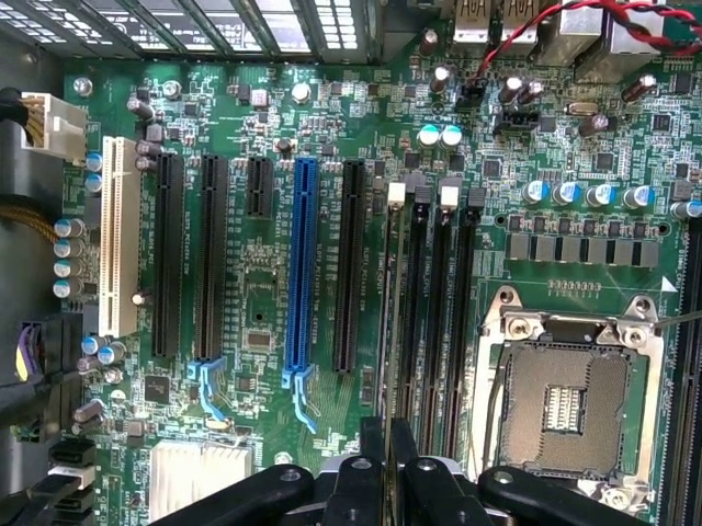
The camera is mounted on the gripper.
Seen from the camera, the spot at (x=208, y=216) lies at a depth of 7.3 inches.
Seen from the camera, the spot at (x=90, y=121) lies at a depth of 7.7 inches.
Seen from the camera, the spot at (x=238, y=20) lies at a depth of 6.2 inches.
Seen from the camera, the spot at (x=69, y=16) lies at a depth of 6.3 inches.
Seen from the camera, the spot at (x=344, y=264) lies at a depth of 7.3 inches.
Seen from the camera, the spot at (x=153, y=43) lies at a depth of 7.0 inches.
